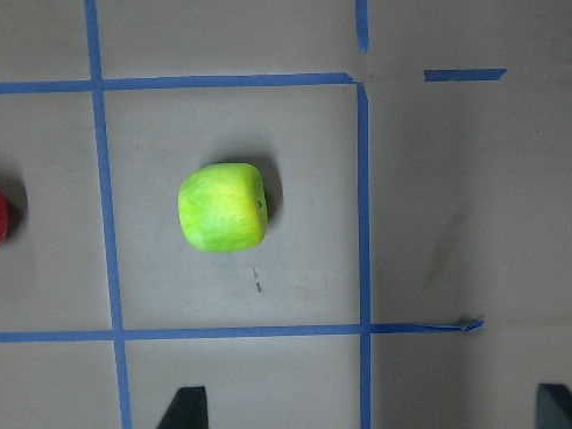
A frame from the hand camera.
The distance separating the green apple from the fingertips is 12 in.
